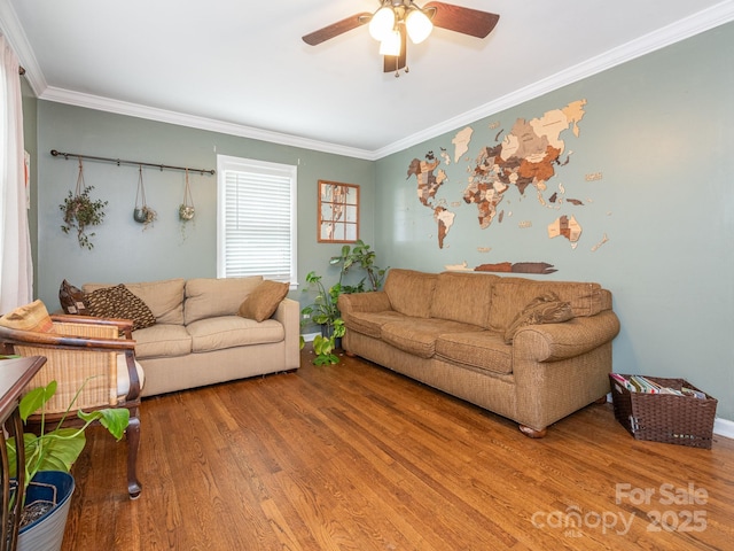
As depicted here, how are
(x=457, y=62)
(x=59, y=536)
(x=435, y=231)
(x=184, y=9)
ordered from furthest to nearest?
(x=435, y=231) > (x=457, y=62) > (x=184, y=9) > (x=59, y=536)

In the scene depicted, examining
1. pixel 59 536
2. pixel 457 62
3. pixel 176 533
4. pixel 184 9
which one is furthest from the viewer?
pixel 457 62

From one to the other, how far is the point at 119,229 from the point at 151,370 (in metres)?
1.59

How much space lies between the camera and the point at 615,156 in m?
2.66

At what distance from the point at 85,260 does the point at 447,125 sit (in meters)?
3.94

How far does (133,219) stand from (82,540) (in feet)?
9.66

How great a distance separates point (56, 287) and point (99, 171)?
1156 mm

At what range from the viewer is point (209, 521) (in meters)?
1.50

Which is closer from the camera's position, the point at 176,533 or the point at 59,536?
the point at 59,536

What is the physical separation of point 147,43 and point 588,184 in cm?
346

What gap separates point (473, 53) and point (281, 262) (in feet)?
9.94

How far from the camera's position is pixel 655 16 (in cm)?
221

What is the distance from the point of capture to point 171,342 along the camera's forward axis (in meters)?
2.82

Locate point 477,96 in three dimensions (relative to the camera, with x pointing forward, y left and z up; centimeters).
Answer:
(332, -105, 169)

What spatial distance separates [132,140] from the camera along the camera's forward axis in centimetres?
351

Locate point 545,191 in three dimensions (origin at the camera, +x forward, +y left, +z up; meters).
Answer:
(3.08, -1.57, 0.74)

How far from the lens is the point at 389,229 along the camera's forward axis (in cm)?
490

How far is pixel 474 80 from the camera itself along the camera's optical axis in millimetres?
3002

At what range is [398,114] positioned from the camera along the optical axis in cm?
370

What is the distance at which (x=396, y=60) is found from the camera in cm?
212

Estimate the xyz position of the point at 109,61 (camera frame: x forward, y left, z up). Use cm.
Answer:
(269, 198, 165)

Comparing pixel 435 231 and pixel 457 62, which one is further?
pixel 435 231

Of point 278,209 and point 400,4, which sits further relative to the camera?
point 278,209
